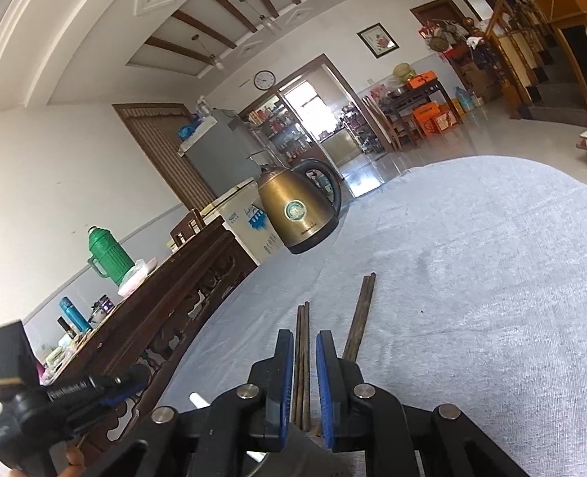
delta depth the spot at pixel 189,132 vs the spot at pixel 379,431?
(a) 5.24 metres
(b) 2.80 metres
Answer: (b)
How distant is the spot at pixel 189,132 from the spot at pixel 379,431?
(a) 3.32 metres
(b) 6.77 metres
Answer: (a)
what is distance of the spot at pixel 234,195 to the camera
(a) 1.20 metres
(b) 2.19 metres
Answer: (b)
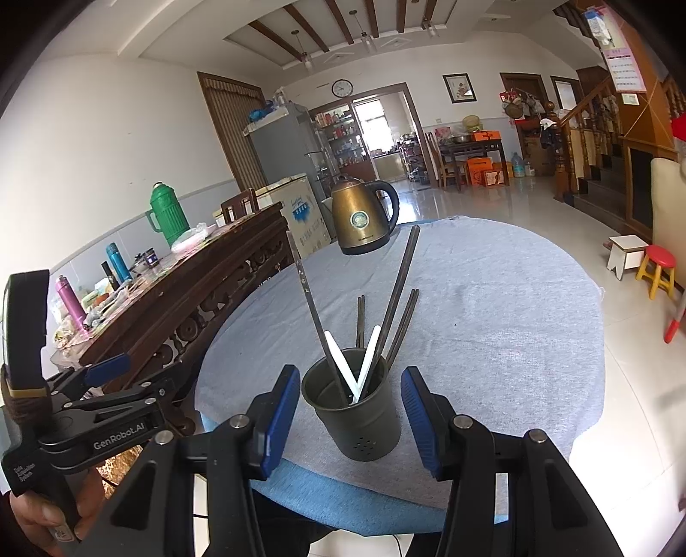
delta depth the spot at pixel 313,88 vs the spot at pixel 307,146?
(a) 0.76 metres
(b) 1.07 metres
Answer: (a)
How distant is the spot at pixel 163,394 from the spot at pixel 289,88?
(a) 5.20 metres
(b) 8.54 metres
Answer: (a)
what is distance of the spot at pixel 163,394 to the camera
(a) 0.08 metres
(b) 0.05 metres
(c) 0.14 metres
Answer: (c)
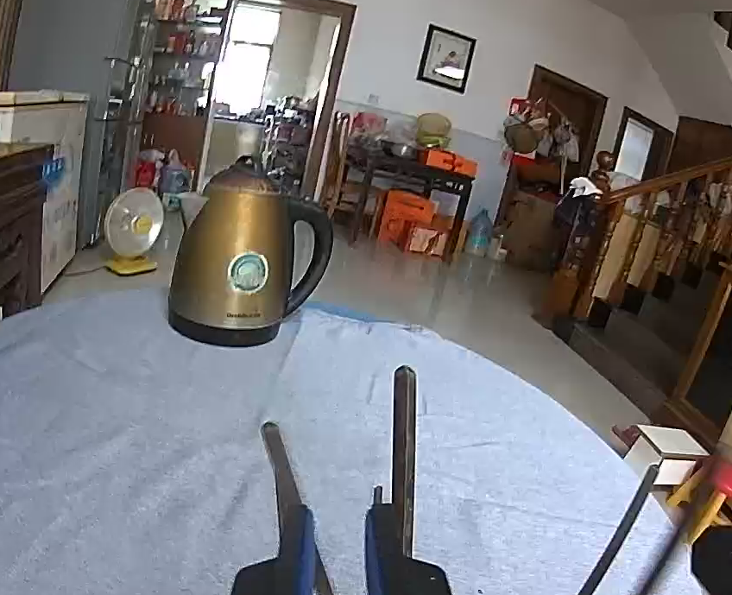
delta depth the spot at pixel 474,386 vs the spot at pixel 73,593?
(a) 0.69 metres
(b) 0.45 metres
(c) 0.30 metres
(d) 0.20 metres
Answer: (b)
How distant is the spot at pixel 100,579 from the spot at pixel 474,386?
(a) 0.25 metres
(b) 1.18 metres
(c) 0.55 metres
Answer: (c)
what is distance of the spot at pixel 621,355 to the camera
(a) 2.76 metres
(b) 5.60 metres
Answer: (a)
